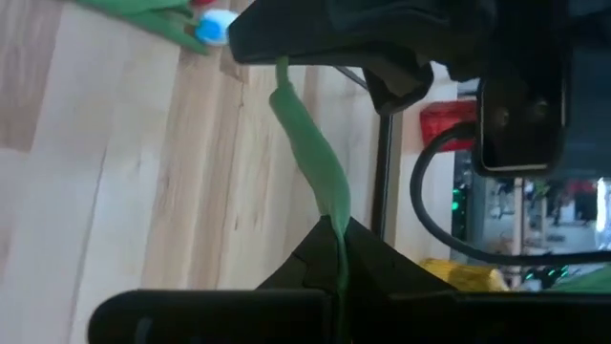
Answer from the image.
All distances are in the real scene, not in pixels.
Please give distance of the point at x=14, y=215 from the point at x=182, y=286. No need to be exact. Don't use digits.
one hundred forty-one millimetres
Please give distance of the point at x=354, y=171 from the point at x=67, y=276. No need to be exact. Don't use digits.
four hundred five millimetres
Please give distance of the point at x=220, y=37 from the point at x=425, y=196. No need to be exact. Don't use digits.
two hundred eighty-four millimetres
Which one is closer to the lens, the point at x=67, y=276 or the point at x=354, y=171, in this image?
the point at x=67, y=276
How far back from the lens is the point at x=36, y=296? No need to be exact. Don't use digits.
two hundred eleven millimetres
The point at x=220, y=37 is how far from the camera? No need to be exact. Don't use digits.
two hundred ninety-two millimetres
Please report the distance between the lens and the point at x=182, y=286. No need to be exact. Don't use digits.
two hundred ninety-two millimetres
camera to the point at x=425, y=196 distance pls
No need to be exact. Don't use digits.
three hundred seventy-one millimetres
